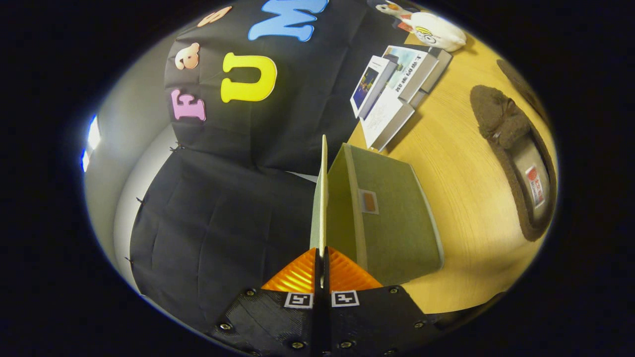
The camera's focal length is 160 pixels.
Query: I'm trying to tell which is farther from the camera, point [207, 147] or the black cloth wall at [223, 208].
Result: point [207, 147]
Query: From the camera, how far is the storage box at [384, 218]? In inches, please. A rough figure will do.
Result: around 8 inches
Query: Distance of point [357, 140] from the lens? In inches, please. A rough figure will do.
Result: around 27 inches
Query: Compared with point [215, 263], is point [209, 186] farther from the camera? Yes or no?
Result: yes
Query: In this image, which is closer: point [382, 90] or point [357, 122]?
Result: point [382, 90]
